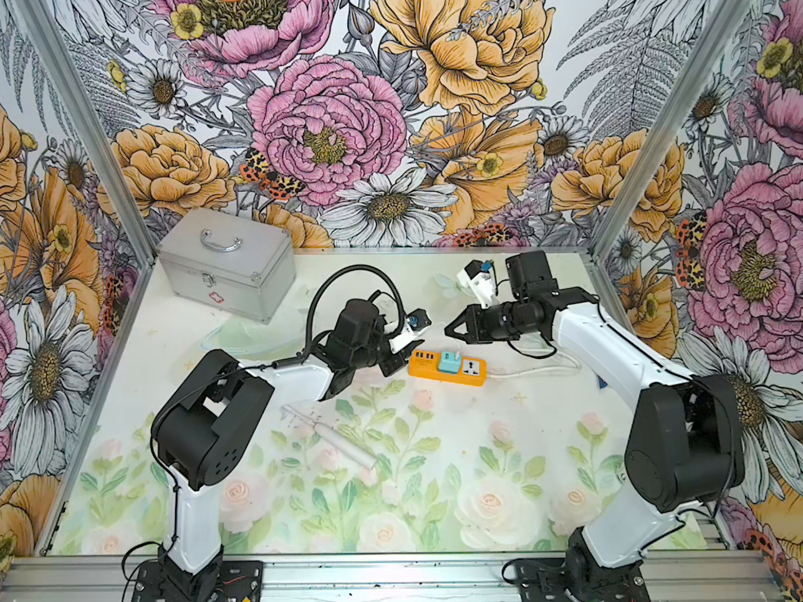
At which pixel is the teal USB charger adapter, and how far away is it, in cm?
(451, 364), 94.7 cm
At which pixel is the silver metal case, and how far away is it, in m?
(245, 269), 0.993 m
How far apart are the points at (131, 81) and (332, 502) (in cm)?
88.8
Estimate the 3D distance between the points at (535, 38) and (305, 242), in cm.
69.6
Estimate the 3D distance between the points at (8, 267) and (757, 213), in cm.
123.8
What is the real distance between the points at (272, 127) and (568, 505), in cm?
92.9
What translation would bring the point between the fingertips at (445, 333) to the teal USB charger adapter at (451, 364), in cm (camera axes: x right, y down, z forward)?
2.1, 6.5, 5.2
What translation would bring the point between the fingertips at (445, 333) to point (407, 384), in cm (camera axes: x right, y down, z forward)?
-6.1, 11.4, 9.7
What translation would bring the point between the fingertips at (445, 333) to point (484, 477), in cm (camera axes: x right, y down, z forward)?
6.6, 26.3, -2.4
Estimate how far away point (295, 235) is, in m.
1.242
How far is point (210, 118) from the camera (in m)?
0.988
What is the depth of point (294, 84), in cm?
93.4
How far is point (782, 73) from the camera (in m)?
0.744
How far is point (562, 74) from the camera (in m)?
0.919
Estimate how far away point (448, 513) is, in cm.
82.9
